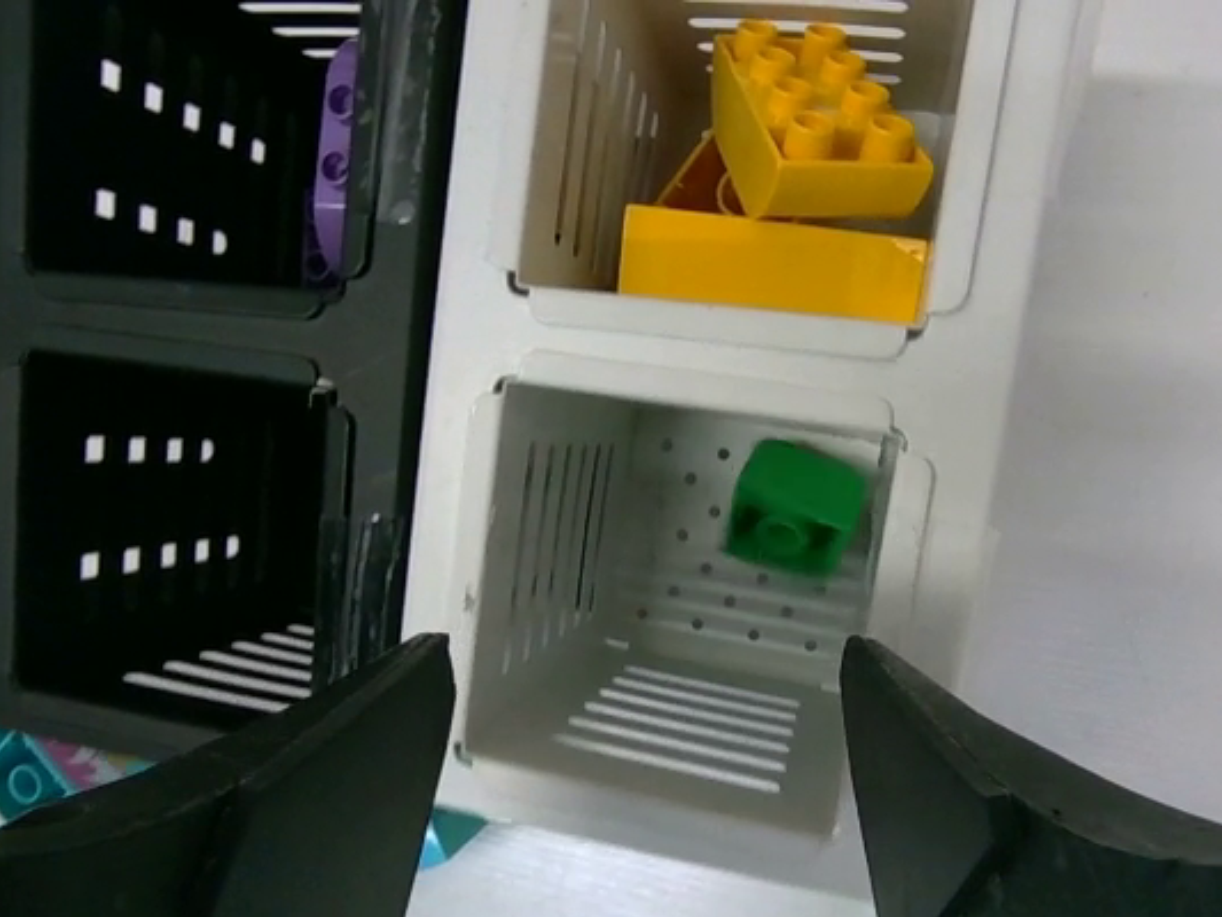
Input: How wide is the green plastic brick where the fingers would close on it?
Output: About 34 mm.
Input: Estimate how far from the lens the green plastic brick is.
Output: About 241 mm.
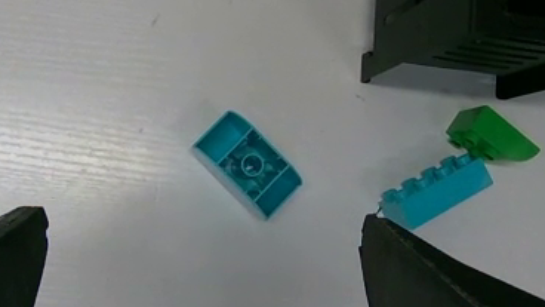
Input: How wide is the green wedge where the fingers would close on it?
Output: About 29 mm.
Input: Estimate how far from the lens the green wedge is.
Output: About 367 mm.
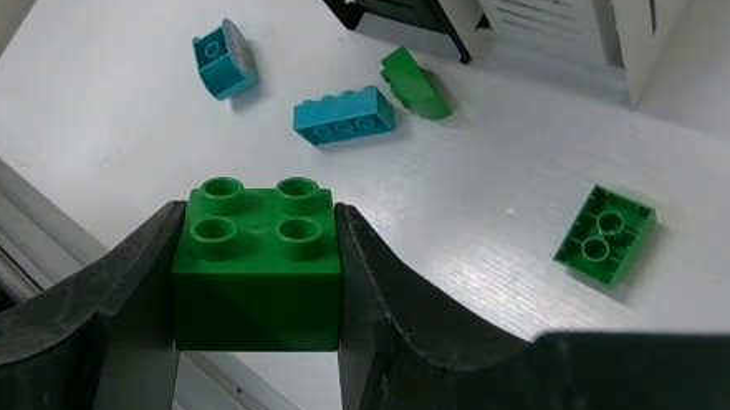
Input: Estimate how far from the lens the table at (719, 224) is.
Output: About 330 mm.
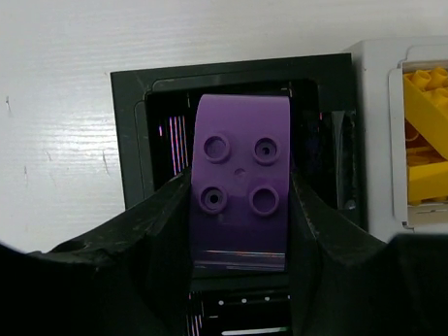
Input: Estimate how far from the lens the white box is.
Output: About 172 mm.
